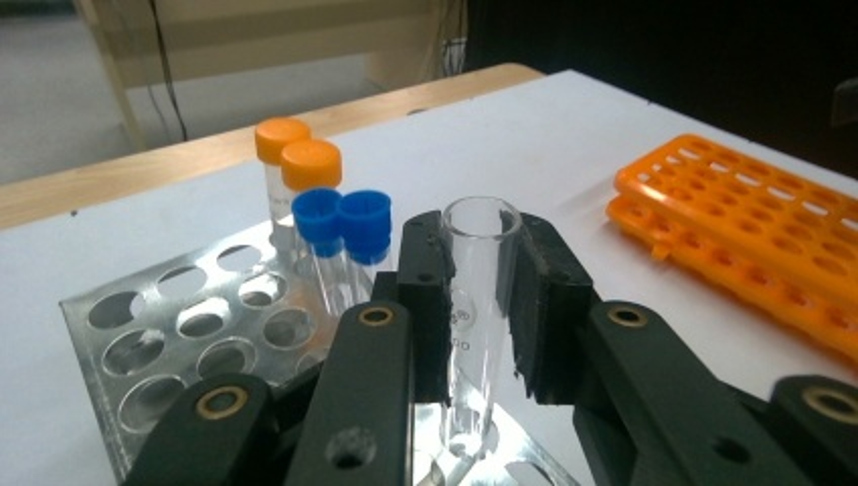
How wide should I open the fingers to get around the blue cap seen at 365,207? 15 mm
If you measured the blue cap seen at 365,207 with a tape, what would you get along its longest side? 22 mm
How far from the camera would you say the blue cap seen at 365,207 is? 132 mm
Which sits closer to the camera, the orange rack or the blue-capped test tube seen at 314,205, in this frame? the blue-capped test tube
